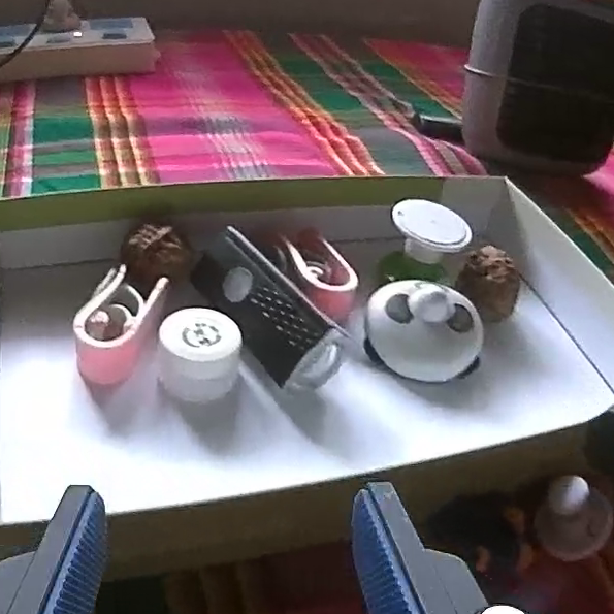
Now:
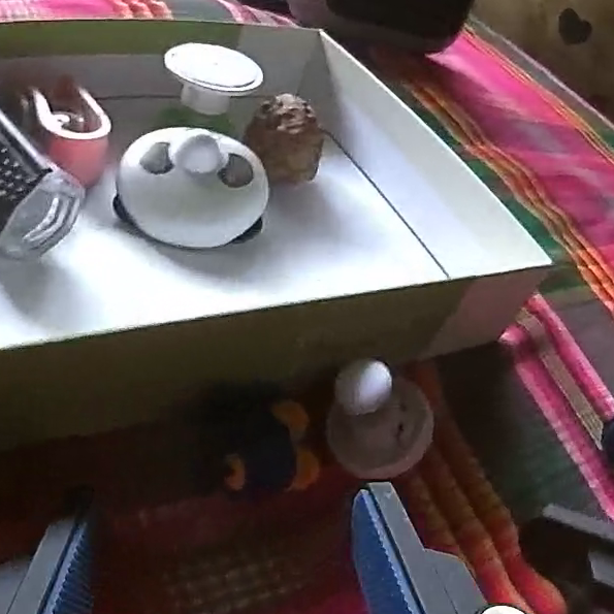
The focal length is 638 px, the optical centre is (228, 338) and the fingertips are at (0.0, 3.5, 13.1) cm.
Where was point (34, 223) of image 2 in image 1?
[313, 365]
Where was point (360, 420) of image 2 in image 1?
[565, 519]
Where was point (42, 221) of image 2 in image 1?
[319, 364]
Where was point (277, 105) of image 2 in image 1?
[483, 257]
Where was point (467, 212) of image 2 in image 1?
out of view
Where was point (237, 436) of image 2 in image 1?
[483, 533]
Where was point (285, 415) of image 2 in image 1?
[512, 517]
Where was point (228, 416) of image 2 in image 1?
[474, 519]
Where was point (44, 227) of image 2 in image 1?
[319, 368]
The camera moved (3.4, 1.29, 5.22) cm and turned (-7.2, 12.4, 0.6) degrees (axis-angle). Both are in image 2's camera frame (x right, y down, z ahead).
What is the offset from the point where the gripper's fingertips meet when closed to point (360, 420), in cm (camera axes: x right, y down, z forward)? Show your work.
Match in image 1: (565, 519)
Lens distortion: too large to triangulate
Depth by eye ≈ 14.5 cm
Right of the camera = (x − centre x) × depth / focal length = (360 − 228) × 14.5 / 638 = 3.0 cm
Down from the camera = (y − centre y) × depth / focal length = (420 − 338) × 14.5 / 638 = 1.9 cm
Offset = (right, down, depth) − fingertips = (3.0, 1.9, 14.5) − (0.0, 3.5, 13.1) = (3.0, -1.6, 1.4) cm
Between the fingers? no
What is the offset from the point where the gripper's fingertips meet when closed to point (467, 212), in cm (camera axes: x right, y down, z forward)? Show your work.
Match in image 1: out of view, so can't triangulate
Depth by eye ≈ 19.6 cm
Right of the camera ≈ 7.9 cm
Down from the camera ≈ -4.1 cm
Offset = (right, down, depth) − fingertips = (7.9, -4.1, 19.6) − (0.0, 3.5, 13.1) = (7.9, -7.6, 6.5) cm
Between the fingers? no
